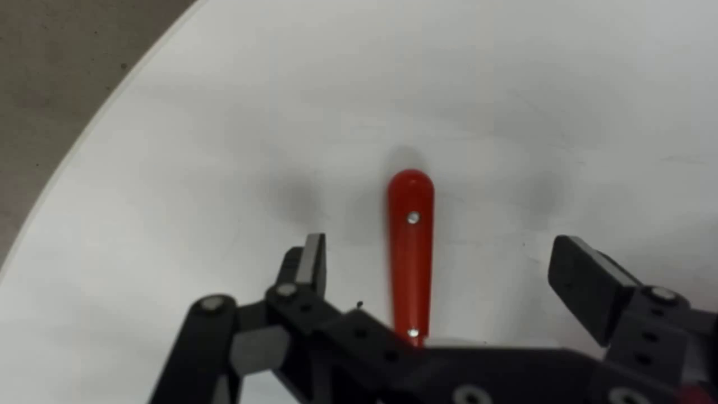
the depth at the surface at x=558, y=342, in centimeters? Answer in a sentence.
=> The surface at x=558, y=342 sits 18.4 centimeters from the camera.
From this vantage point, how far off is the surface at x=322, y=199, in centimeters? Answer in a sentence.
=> Along the camera's viewing axis, the surface at x=322, y=199 is 16.3 centimeters out.
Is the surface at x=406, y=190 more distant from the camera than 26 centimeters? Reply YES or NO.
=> NO
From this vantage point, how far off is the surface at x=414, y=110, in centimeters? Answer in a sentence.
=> Looking through the camera, the surface at x=414, y=110 is about 15.3 centimeters away.
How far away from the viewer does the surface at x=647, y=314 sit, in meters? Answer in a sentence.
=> The camera is separated from the surface at x=647, y=314 by 0.102 meters.
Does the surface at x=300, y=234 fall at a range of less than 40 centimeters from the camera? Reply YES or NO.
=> YES
